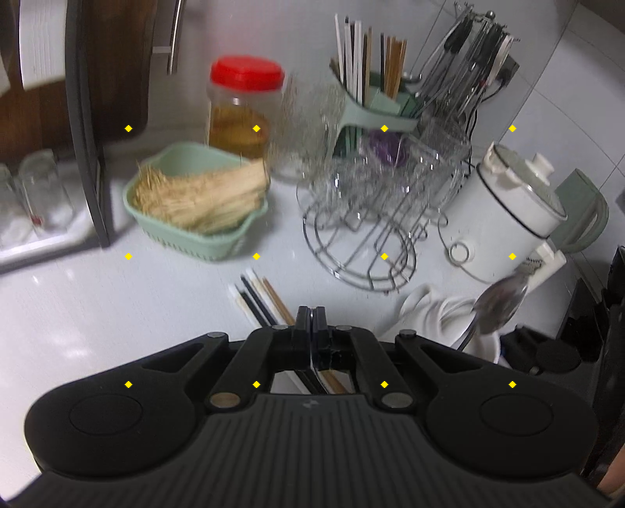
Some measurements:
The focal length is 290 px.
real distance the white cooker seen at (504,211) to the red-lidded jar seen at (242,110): 37.0 cm
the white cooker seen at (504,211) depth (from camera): 34.5 cm
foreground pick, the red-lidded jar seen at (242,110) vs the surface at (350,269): the red-lidded jar seen at (242,110)
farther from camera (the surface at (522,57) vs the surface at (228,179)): the surface at (522,57)
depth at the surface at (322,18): 33.1 cm
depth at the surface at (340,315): 31.3 cm
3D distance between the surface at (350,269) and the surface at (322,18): 36.2 cm
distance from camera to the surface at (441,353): 8.2 cm
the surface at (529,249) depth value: 36.0 cm
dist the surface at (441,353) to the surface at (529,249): 40.5 cm
